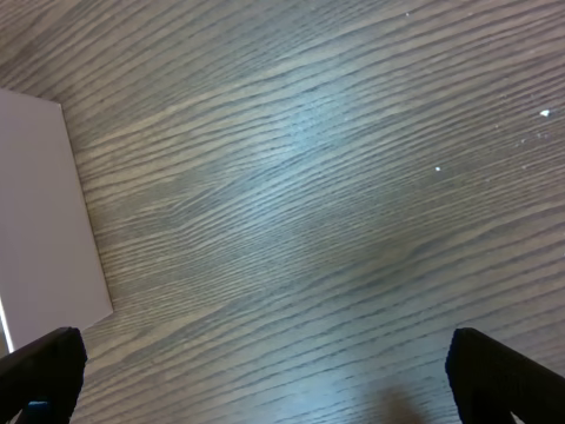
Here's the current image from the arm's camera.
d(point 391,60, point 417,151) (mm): 67
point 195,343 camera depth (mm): 315
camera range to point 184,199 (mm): 306
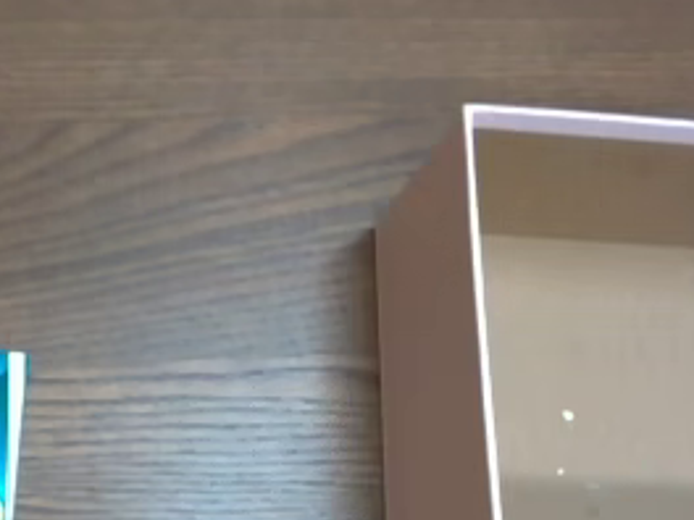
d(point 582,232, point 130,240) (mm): 210
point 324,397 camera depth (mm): 373
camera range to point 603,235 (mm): 432
